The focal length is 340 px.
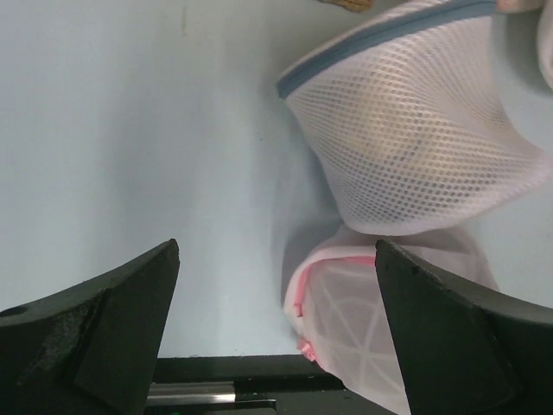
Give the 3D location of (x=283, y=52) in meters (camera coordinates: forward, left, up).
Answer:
(0.316, -0.004, 0.148)

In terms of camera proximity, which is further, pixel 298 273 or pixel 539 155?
pixel 298 273

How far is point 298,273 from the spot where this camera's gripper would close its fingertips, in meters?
0.158

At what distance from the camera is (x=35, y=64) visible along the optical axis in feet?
0.912

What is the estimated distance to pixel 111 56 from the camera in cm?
28.8

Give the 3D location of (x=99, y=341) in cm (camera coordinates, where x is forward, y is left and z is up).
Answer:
(8.5, 4.5, -3.3)

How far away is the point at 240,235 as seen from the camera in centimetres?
32.3

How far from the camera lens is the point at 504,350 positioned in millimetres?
65

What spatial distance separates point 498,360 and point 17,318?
98mm

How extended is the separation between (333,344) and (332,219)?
0.118 m

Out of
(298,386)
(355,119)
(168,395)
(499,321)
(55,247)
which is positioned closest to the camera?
(499,321)

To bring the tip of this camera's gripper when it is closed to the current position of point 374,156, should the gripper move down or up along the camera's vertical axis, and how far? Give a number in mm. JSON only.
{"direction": "up", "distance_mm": 52}

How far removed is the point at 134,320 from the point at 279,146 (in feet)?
0.795

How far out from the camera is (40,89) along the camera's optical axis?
0.280 metres

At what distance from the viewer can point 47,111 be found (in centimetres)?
28.3

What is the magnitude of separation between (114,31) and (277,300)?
0.285 metres

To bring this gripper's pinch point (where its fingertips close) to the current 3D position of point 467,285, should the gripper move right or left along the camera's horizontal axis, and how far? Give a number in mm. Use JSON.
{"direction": "right", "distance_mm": 54}

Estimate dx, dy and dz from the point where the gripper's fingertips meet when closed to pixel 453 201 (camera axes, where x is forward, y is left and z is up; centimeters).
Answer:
(5.0, -10.5, 2.3)

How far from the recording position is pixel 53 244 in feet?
0.961

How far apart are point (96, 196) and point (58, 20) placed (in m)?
0.149

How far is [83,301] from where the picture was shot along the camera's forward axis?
0.271 feet

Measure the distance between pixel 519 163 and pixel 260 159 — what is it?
7.98 inches

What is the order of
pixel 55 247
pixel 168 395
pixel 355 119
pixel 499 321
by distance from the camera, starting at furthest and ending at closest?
1. pixel 168 395
2. pixel 55 247
3. pixel 355 119
4. pixel 499 321

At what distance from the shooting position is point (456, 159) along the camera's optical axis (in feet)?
0.640

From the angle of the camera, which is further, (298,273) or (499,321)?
(298,273)

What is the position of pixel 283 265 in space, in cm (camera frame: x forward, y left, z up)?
(33.4, -0.4, -5.5)

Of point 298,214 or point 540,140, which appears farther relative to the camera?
point 540,140
